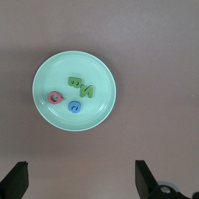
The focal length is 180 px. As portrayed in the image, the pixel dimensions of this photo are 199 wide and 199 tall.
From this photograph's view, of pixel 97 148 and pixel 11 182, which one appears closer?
pixel 11 182

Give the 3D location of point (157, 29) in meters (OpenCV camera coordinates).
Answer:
(0.132, -0.160, 0.417)

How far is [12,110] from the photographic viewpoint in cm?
46.5

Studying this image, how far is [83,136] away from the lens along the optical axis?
49.3 cm

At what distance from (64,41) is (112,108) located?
0.202 metres

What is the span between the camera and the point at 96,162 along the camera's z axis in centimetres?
51.9

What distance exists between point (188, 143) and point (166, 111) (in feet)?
0.389

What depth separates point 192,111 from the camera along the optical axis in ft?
1.574

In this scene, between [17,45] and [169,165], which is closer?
[17,45]

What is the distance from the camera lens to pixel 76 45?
42.2 cm

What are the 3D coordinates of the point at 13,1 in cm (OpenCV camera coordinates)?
(-19.0, -21.7, 38.9)

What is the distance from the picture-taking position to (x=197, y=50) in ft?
1.421

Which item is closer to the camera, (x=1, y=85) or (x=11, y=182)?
(x=11, y=182)

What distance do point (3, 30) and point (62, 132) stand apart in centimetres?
28.6

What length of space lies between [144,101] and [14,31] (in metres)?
0.355

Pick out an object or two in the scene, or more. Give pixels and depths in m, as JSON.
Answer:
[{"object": "red letter", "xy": [55, 97], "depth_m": 0.454}, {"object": "plate", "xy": [43, 102], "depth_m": 0.447}]

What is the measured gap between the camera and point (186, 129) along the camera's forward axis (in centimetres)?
49.5

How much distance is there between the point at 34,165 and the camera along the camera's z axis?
51.6 cm
